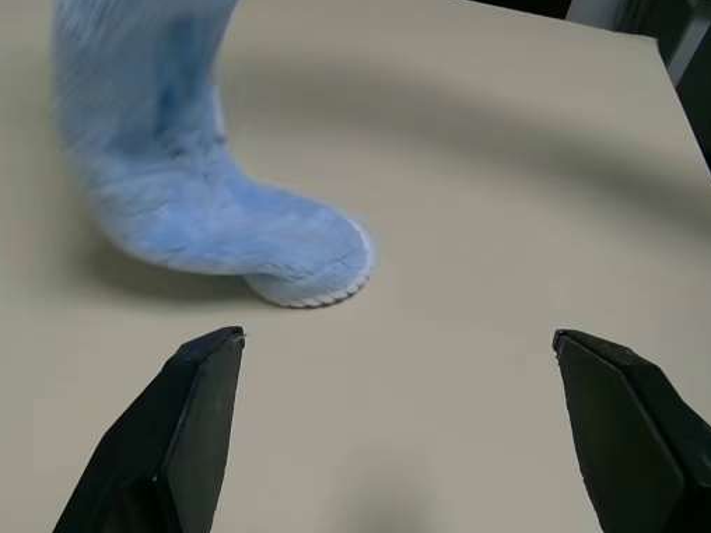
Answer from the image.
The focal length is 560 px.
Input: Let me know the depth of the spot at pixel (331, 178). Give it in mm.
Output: That's 317 millimetres.
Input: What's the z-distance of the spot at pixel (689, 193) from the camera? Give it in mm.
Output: 375 millimetres.
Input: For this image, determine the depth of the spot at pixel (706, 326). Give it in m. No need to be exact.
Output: Roughly 0.27 metres from the viewpoint.
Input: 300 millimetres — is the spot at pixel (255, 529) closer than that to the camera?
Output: yes
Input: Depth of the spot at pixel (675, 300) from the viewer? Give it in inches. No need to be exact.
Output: That's 11 inches.
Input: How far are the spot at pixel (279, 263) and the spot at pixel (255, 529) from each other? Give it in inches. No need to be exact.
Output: Close to 4 inches.
